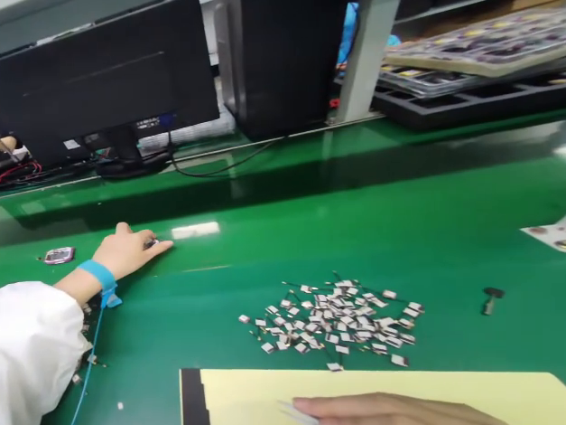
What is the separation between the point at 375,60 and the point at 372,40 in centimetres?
4.4

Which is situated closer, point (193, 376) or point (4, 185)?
point (193, 376)

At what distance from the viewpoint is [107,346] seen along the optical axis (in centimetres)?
25.6

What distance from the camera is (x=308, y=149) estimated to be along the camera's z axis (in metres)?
0.724

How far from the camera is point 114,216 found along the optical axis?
762 millimetres

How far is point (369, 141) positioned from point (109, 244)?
612 mm

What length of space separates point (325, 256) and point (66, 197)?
671 mm

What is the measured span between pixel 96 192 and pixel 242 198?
0.439 meters

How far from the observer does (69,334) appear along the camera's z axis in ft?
0.629

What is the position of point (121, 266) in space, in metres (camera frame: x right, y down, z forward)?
(-0.172, 0.087, 0.290)

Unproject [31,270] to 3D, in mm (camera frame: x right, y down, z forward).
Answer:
(-638, 220, 572)

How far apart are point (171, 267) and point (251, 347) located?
0.488 feet

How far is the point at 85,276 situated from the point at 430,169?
0.817m

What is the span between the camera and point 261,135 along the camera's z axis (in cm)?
66.2

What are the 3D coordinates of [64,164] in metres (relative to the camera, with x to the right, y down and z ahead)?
(-0.504, -0.168, 0.561)

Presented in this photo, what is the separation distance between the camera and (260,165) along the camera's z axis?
652 millimetres

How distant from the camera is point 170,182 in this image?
2.366ft

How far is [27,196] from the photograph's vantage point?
55.6 centimetres

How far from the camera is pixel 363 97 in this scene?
0.675m
